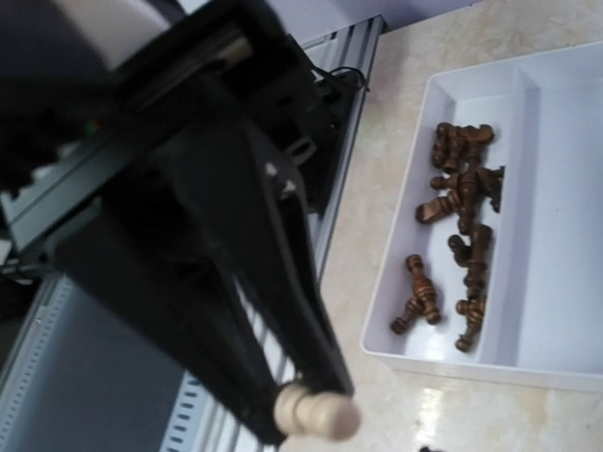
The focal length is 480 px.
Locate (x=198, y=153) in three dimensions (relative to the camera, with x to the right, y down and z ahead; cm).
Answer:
(-2.2, -1.7, 10.7)

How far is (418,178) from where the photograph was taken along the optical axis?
1.278ft

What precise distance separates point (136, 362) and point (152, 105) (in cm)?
45.0

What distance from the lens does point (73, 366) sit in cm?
56.9

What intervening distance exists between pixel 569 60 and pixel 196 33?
1.179ft

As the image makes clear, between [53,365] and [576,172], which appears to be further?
[53,365]

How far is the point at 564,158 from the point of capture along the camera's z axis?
0.337m

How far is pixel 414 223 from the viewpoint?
37.4 cm

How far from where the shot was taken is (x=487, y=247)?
33.2cm

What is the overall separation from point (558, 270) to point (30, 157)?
30.7 centimetres

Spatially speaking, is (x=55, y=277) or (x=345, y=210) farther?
(x=55, y=277)

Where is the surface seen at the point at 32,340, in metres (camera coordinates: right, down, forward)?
(-0.408, 0.177, 0.676)

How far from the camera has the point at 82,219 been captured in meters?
0.112

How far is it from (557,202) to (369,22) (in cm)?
40.3

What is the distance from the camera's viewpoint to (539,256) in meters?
0.310

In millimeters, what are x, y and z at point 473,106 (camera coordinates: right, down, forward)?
(162, -110, 421)

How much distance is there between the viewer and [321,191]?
0.470 meters

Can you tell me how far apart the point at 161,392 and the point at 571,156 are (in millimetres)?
423

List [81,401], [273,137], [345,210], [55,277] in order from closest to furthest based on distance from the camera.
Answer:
[273,137]
[345,210]
[81,401]
[55,277]

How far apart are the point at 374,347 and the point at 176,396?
216 millimetres

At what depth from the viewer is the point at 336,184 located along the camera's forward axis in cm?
47.7

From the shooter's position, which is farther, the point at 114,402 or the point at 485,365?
the point at 114,402

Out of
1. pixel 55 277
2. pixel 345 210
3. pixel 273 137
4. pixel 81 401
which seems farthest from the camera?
pixel 55 277
